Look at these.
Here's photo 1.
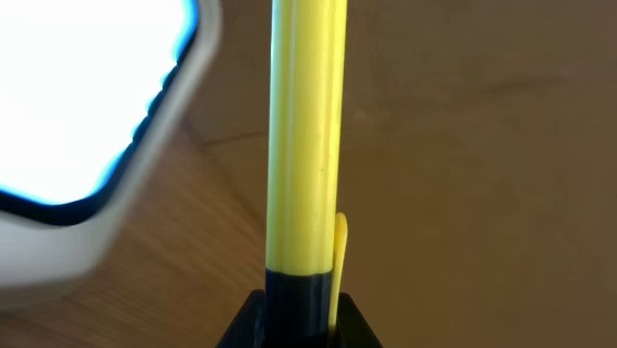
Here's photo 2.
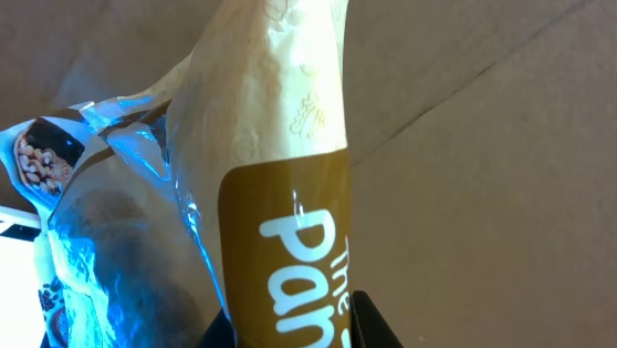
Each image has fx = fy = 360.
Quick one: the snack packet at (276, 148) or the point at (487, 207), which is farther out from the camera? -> The point at (487, 207)
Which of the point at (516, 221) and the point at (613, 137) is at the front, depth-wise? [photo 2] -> The point at (613, 137)
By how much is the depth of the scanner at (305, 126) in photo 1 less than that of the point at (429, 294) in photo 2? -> 8.3 in
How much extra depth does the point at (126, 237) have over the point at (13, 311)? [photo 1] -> Approx. 1.8 in
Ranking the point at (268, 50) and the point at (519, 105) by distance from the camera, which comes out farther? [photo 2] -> The point at (519, 105)
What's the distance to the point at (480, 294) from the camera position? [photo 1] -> Approx. 12.6 in
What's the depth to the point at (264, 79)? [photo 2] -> Approx. 2.5 in
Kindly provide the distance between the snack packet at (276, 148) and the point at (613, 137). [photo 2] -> Approx. 8.0 in
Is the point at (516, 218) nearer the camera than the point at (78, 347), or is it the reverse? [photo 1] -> The point at (78, 347)
